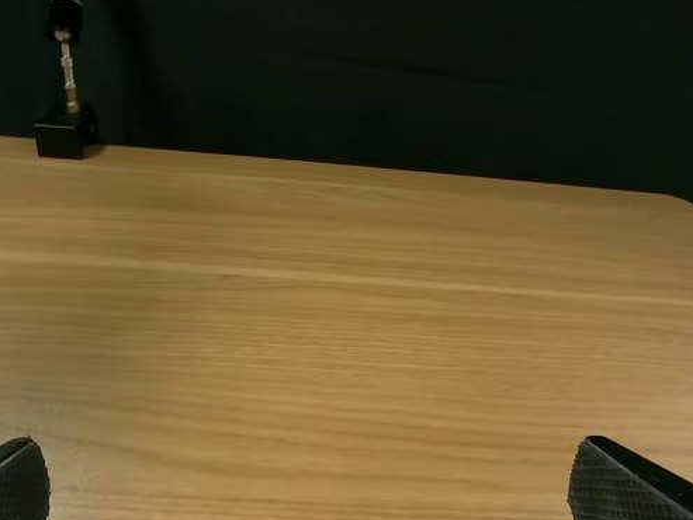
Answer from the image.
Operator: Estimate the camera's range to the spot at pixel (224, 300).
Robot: roughly 38.0 centimetres
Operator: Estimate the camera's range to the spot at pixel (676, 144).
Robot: roughly 70.2 centimetres
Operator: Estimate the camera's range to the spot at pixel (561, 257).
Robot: roughly 50.0 centimetres
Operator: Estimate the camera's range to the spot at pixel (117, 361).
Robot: roughly 31.5 centimetres
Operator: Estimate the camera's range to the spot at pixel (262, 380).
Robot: roughly 32.0 centimetres
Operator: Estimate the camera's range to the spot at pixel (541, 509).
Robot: roughly 27.3 centimetres
